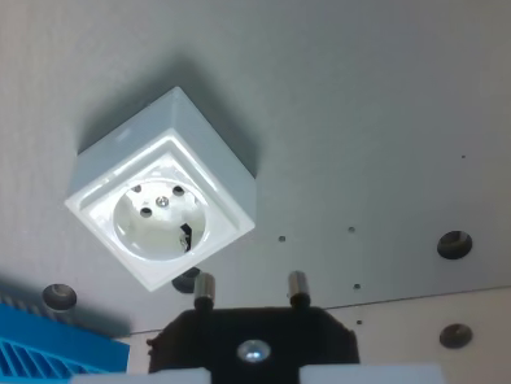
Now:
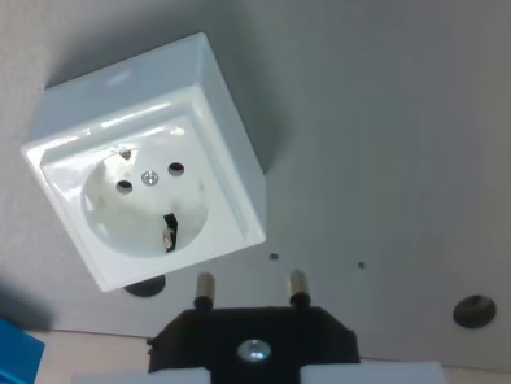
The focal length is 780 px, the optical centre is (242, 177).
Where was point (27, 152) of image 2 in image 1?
[69, 204]
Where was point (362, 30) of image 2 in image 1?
[292, 54]
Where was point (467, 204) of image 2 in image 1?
[418, 162]
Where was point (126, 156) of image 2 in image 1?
[137, 190]
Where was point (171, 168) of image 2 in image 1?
[175, 190]
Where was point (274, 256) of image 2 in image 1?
[282, 238]
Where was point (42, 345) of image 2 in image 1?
[127, 346]
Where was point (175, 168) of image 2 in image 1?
[177, 190]
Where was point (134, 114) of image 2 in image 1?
[134, 160]
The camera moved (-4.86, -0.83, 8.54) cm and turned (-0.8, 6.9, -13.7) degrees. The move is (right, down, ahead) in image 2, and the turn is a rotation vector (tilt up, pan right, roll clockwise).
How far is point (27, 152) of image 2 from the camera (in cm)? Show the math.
Match in image 1: (69, 204)
Lens distortion: small
Without the rotation = (69, 204) rotated by (0.8, -6.9, 13.7) degrees = (-32, 139)
Disparity in x = -32 − 27 = -59 px
Pixels from centre = -32 − 242 = -274 px
Depth = (focal length × move right − pixels from centre × move ahead) / disparity = (780 × (-4.86) − (-274) × 8.54) / (-59) = (-3790.8 − (-2339.96)) / (-59) = -1450.84 / (-59) = 24.6 cm
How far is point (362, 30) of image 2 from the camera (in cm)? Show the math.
Match in image 1: (292, 54)
Lens distortion: small
Without the rotation = (292, 54) rotated by (0.8, -6.9, 13.7) degrees = (228, 47)
Disparity in x = 228 − 362 = -134 px
Pixels from centre = 228 − 242 = -14 px
Depth = (focal length × move right − pixels from centre × move ahead) / disparity = (780 × (-4.86) − (-14) × 8.54) / (-134) = (-3790.8 − (-119.56)) / (-134) = -3671.24 / (-134) = 27.4 cm
